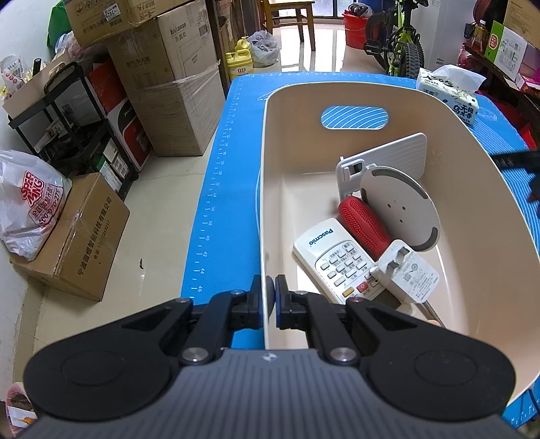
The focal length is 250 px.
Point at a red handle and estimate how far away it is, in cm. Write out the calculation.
Location: (360, 220)
Opposite edges: (352, 236), (377, 216)
Size in the image = √((377 - 352)² + (236 - 216)²) = 32 px
Real size ≈ 3.1 cm
Depth = focal length · real size / size in the image = 250 · 3.1 / 32 = 24.2 cm
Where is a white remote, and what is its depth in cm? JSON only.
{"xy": [340, 265], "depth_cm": 22.2}
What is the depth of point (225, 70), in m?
1.104
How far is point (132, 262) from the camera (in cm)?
77.6
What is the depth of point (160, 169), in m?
1.022
